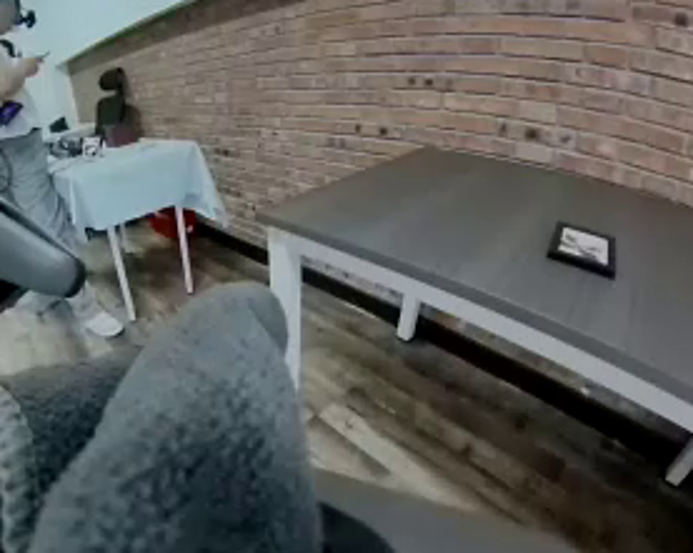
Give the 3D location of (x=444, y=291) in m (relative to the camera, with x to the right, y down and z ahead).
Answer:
(0.145, 0.022, 0.607)

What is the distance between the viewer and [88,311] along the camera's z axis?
1584 millimetres

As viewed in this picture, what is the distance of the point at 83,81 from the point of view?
2.788 meters

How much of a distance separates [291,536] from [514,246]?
712 millimetres

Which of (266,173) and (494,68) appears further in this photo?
(266,173)

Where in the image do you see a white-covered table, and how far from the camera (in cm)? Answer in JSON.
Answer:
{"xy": [138, 178], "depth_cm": 138.4}

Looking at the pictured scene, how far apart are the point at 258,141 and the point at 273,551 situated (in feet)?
6.452

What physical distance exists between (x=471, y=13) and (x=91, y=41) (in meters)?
2.724

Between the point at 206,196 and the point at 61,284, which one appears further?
the point at 206,196

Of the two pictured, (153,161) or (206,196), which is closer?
(153,161)

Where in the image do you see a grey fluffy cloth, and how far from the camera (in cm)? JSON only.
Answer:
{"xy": [151, 539], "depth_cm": 5.2}

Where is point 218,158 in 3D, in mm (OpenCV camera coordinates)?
(-704, -700, 2088)

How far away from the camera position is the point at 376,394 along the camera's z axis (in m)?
1.416

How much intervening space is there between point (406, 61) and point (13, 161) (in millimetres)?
1539

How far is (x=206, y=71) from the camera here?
184.6 cm

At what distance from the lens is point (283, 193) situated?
189.1cm

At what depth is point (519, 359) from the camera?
4.857 ft

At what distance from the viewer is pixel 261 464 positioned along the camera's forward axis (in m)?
0.072

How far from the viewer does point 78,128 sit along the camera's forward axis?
9.058ft
